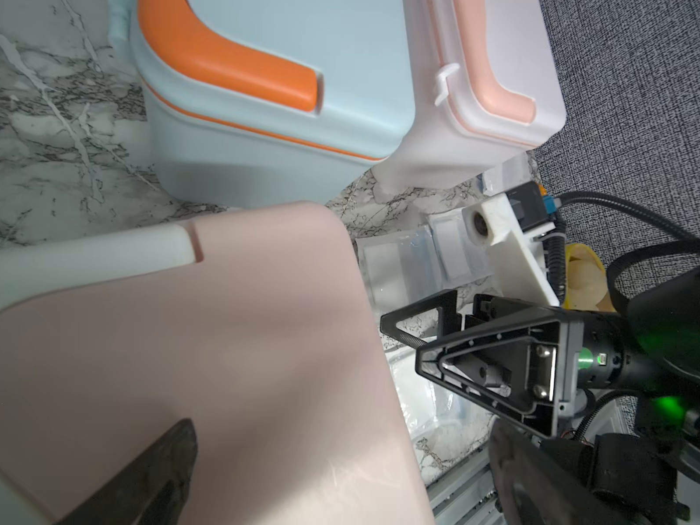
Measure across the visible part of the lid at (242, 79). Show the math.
Real span ≈ 14.4 cm
Edges: (143, 79), (410, 79)
Span in the image = 410 - 143 = 267 px
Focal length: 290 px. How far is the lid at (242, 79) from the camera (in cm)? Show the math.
Depth = focal length * real span / span in the image = 290 * 14.4 / 267 = 15.6 cm
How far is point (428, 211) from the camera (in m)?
0.40
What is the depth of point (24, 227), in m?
0.20
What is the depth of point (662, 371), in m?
0.19
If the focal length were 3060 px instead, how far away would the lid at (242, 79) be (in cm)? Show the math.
Depth = focal length * real span / span in the image = 3060 * 14.4 / 267 = 165.0 cm
